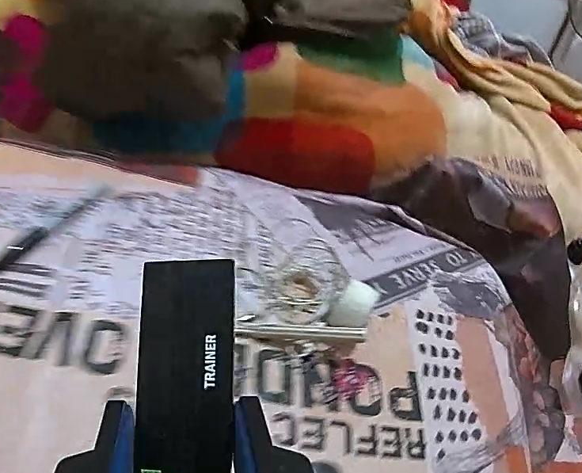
Question: Depth estimate for the spot at 57,378, please. [m]
Answer: 0.259

Question: Depth estimate for the spot at 389,11, please. [m]
Answer: 0.556

Question: Depth estimate for the spot at 54,50, please. [m]
Answer: 0.396

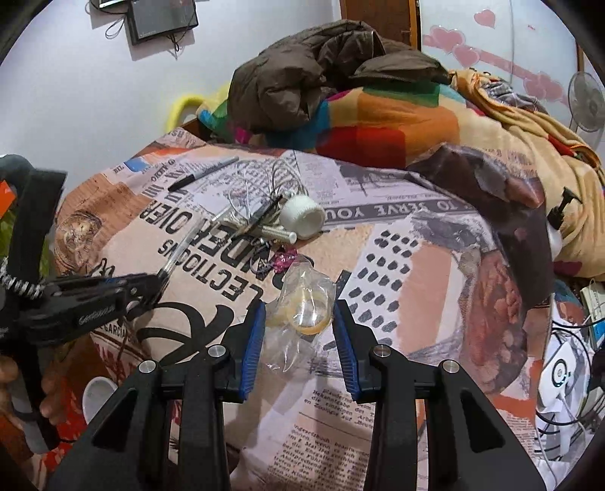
Question: Depth estimate for the spot at 276,391, please. [m]
Answer: 0.140

Question: Depth estimate for the spot at 414,342, please. [m]
Answer: 0.147

Question: Depth estimate for the spot at 413,367, please. [m]
Answer: 0.070

